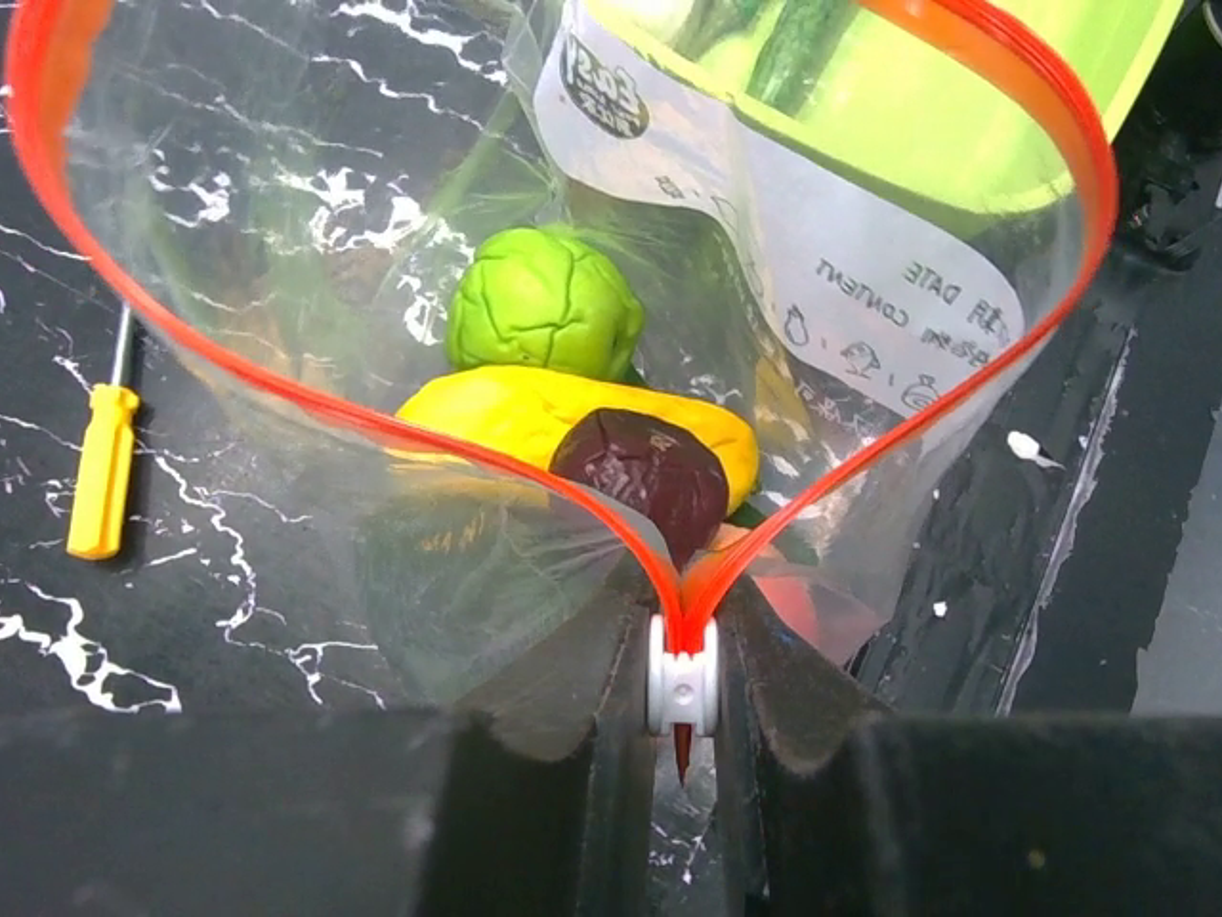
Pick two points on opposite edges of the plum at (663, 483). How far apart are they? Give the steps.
True span: about 5.0 cm
Opposite edges: (578, 420), (719, 525)
Span in pixels = sqrt((719 - 578)^2 + (525 - 420)^2) = 176 px
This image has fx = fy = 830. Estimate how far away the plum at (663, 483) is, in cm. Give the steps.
Distance from the camera = focal length * true span / span in pixels = 830 * 5.0 / 176 = 23.6 cm
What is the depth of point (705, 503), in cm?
23.1
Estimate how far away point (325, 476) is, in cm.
33.8
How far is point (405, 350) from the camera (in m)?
0.358
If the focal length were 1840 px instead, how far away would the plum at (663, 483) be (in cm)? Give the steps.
Distance from the camera = focal length * true span / span in pixels = 1840 * 5.0 / 176 = 52.3 cm
